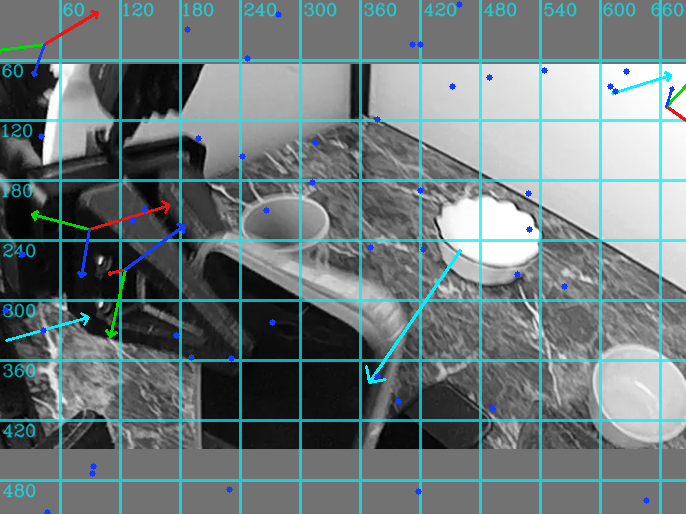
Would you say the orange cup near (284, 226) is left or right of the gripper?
Left.
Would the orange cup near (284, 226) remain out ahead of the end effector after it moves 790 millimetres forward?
No.
